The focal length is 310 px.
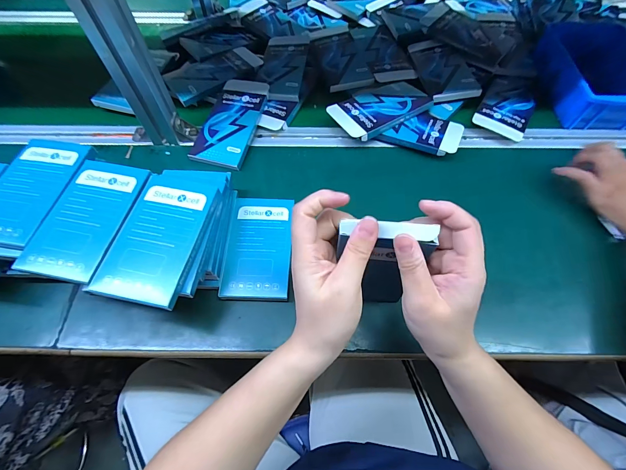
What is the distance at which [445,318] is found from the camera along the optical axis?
235mm

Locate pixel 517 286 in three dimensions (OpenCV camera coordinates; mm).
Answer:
(242, 61, 363)

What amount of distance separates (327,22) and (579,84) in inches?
17.72

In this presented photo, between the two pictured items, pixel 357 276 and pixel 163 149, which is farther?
pixel 163 149

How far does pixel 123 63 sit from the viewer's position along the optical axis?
0.357m

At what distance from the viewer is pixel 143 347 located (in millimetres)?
329

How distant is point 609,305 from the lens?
0.348m

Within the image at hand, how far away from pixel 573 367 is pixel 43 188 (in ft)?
2.636

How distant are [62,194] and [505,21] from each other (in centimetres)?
76.3

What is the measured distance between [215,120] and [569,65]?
0.554 m

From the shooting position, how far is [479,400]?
0.265 meters

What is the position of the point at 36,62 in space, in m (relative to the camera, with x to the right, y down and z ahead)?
(-0.532, -0.332, 0.589)

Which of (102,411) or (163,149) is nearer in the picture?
(163,149)

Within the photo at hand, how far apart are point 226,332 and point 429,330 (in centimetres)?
21.5

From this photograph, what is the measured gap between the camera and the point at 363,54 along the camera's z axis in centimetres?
53.7

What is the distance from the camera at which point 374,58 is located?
532mm

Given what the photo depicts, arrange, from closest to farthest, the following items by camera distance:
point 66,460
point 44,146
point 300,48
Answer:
point 44,146 → point 300,48 → point 66,460

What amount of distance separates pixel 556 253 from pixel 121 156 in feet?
1.982

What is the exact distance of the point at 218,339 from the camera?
336mm

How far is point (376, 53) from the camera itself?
538 mm

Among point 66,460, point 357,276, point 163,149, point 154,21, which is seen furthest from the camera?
point 66,460

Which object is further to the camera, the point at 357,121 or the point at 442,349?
the point at 357,121

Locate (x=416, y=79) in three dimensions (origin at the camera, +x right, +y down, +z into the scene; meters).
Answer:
(0.173, -0.262, 0.515)
